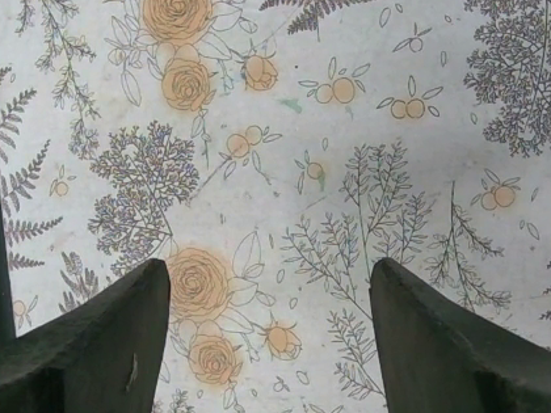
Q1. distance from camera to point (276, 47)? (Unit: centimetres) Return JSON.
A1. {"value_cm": 29.1}

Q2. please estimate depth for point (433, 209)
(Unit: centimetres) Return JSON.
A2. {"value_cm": 28.4}

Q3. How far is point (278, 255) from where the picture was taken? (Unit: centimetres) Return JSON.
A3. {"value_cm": 29.6}

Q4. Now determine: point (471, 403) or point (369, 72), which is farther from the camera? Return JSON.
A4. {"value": "point (369, 72)"}

